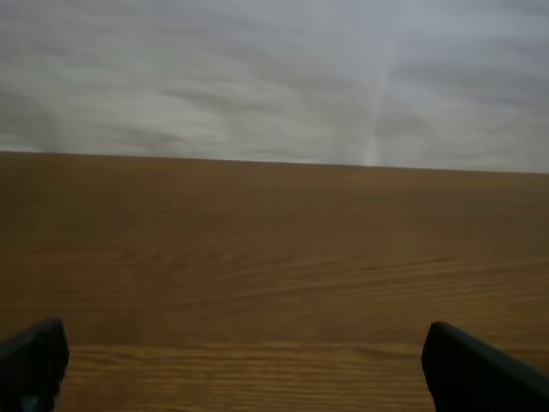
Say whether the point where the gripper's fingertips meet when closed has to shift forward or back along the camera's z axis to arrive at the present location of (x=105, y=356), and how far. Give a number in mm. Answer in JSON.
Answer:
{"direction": "forward", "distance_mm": 183}

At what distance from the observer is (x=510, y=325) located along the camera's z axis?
36.8 cm

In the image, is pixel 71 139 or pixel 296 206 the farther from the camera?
pixel 71 139

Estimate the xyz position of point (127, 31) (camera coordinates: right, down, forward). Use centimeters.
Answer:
(-21.8, -25.8, 52.8)

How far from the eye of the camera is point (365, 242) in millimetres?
466

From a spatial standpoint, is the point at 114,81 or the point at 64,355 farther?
the point at 114,81

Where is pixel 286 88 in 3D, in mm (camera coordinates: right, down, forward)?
(18, -188, 601)

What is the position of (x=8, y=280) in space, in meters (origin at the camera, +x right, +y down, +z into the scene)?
(-0.257, 0.073, 0.333)

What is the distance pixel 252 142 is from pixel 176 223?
243 mm

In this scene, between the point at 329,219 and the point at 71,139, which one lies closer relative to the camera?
the point at 329,219

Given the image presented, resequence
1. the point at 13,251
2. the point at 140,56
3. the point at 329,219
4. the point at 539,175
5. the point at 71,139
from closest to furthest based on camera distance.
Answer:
the point at 13,251
the point at 329,219
the point at 140,56
the point at 71,139
the point at 539,175

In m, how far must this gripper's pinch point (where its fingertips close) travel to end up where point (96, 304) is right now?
0.278

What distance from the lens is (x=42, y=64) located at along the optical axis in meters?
0.533

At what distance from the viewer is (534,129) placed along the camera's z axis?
69.7 centimetres

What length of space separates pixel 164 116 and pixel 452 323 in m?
0.493

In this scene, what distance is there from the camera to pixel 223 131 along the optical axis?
2.045 feet

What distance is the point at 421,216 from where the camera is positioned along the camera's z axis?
1.770ft

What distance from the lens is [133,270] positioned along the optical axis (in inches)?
14.52

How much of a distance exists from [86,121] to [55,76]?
0.080 metres

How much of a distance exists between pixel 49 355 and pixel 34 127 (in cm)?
61.9

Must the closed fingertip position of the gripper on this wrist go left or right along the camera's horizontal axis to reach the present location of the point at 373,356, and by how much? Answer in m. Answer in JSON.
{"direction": "right", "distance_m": 0.090}

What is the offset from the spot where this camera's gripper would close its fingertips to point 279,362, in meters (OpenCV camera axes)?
(0.012, 0.089, 0.201)

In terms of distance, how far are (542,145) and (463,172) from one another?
0.483 ft

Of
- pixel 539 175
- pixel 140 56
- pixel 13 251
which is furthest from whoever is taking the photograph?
pixel 539 175

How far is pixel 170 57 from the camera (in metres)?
0.555

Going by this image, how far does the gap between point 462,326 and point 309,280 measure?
145mm

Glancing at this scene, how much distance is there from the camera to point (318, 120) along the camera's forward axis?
635mm
